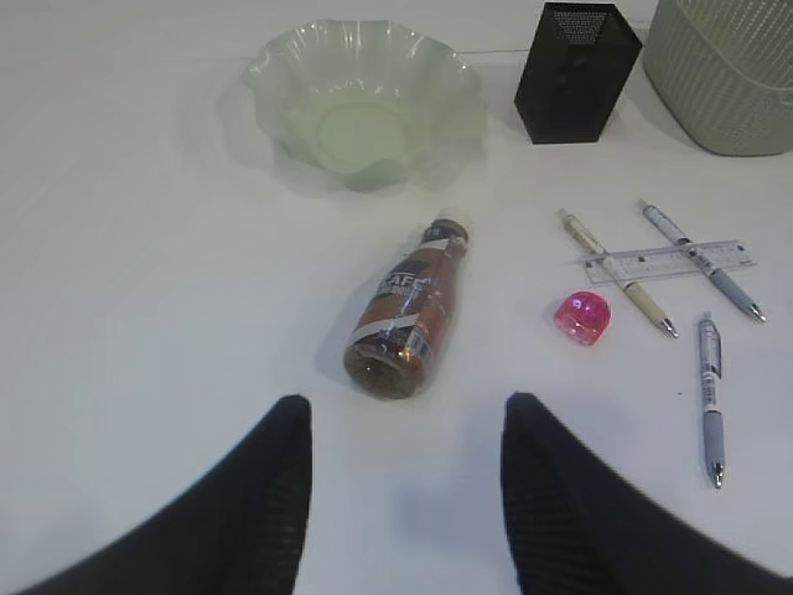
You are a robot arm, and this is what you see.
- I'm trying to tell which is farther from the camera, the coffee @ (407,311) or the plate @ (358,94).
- The plate
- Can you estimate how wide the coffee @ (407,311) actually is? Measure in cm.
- 5.7 centimeters
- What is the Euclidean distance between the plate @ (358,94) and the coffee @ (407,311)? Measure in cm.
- 30.5 centimeters
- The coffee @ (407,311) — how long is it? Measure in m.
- 0.151 meters
